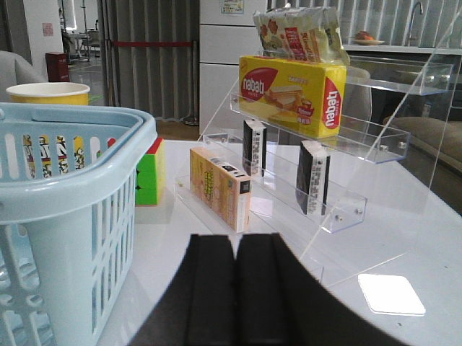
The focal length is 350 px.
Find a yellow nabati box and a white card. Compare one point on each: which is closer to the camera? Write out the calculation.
Yellow nabati box: pixel (291, 94), depth ≈ 49.0 cm
White card: pixel (390, 294), depth ≈ 40.6 cm
Comparison: 40.6 < 49.0
Answer: white card
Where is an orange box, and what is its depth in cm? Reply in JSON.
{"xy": [220, 187], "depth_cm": 51.9}
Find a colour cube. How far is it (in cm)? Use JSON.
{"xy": [150, 173], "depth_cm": 56.1}
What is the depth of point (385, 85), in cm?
45.9
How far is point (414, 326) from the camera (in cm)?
36.2
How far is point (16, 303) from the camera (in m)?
0.25
